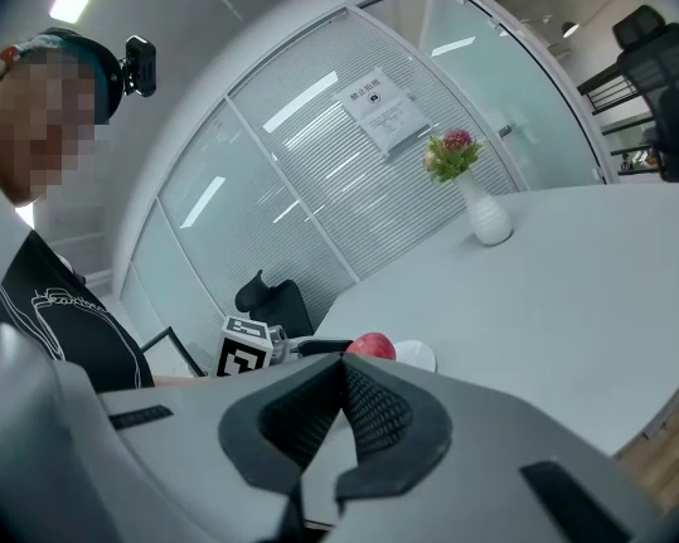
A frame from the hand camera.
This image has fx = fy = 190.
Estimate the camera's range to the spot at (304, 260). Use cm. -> 117.8 centimeters
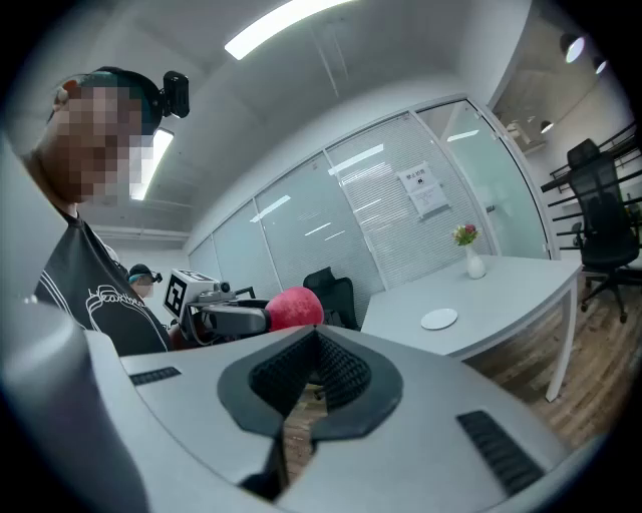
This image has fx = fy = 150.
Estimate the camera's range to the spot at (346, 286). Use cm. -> 134.5 centimeters
